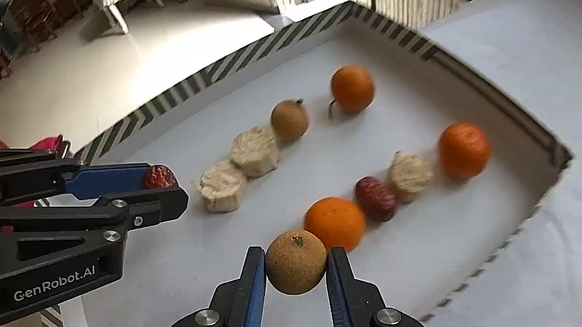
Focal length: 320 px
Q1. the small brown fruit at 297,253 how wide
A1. Roughly 22 mm.

